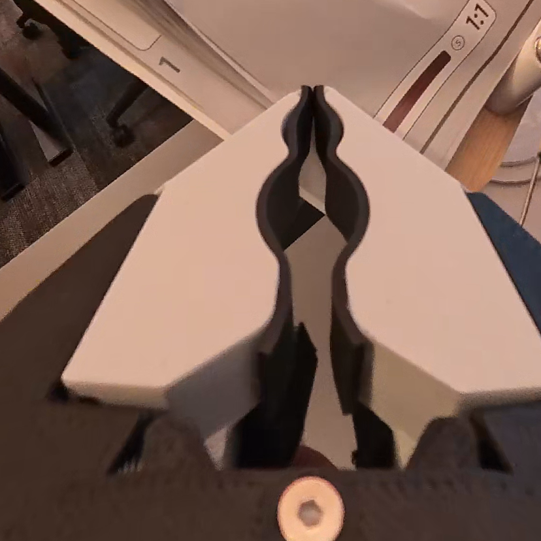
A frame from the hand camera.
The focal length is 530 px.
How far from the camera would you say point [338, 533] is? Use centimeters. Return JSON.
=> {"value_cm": 5.5}
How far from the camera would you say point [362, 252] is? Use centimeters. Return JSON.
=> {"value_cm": 8.3}
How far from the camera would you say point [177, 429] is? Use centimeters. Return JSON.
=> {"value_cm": 6.6}
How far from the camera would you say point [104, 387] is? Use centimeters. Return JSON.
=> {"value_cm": 7.1}
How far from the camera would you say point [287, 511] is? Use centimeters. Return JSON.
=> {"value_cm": 5.7}
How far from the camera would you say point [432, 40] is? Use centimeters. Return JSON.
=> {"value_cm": 14.7}
